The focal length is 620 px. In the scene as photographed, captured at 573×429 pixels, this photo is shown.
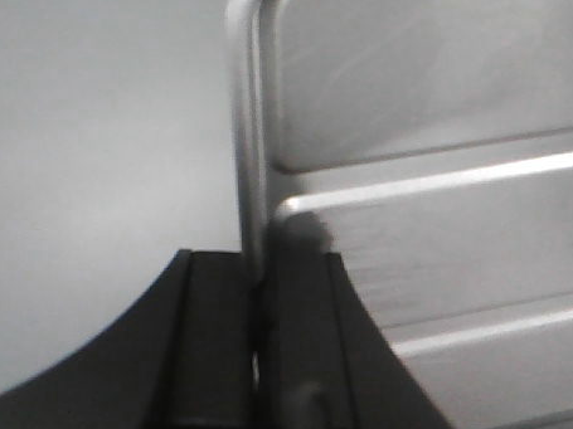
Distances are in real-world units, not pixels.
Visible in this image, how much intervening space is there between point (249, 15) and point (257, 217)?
0.036 meters

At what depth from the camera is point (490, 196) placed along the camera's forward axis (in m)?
0.149

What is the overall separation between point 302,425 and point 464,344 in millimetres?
107

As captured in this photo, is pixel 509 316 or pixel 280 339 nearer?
pixel 280 339

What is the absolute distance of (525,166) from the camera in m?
0.147

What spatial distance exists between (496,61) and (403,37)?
0.91 inches

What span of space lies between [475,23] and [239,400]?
0.089 m

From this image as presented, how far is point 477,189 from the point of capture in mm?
147

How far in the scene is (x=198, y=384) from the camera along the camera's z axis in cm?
8.3

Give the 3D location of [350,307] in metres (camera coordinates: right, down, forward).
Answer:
(0.010, 0.015, 0.100)

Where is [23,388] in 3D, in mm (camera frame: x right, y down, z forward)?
(-29, 19, 69)

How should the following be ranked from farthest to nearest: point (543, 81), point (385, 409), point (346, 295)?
point (543, 81)
point (346, 295)
point (385, 409)

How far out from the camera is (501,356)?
0.575ft

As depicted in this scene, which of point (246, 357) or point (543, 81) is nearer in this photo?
point (246, 357)

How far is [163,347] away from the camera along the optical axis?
83mm

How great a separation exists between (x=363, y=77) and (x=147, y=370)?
75 millimetres

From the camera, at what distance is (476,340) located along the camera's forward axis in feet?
0.560

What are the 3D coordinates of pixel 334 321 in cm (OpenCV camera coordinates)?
(0.7, 1.6, 9.4)

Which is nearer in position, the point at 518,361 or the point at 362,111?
the point at 362,111

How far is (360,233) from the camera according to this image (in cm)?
14.6

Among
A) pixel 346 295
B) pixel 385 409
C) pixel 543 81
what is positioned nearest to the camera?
pixel 385 409

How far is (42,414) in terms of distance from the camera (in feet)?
0.208

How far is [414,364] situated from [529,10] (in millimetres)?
90
